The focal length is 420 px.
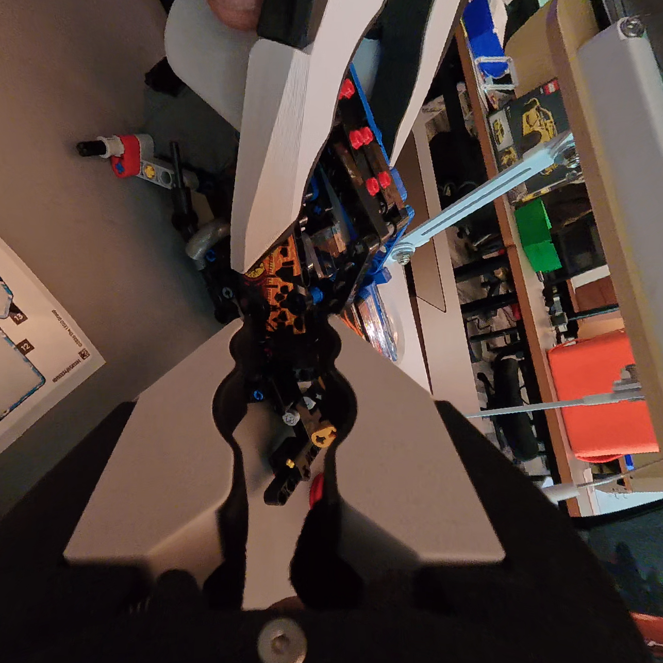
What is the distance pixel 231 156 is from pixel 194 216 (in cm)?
2.6

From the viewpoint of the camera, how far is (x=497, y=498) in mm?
74

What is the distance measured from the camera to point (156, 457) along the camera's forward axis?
2.93 inches

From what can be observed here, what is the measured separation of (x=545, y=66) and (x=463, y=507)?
2173 mm

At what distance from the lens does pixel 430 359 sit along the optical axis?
427 mm

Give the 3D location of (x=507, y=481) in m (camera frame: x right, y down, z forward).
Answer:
(0.031, 0.027, 0.077)

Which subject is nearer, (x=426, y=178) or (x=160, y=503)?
(x=160, y=503)

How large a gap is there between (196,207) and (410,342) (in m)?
0.247

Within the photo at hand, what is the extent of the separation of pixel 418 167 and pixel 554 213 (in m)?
1.755

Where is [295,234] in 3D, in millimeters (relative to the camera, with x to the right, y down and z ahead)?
(-13, -33, 144)

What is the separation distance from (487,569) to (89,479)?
6.7 centimetres

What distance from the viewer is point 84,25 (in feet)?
0.554

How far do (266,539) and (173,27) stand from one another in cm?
19.3

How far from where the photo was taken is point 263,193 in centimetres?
12.0

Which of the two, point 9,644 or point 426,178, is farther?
point 426,178

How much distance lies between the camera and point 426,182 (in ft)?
1.877

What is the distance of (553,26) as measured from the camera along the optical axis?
0.251 metres

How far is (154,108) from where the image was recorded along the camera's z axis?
166 millimetres

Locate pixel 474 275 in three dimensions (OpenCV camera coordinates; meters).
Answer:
(0.653, -0.254, 2.034)

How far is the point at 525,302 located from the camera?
161.3 centimetres
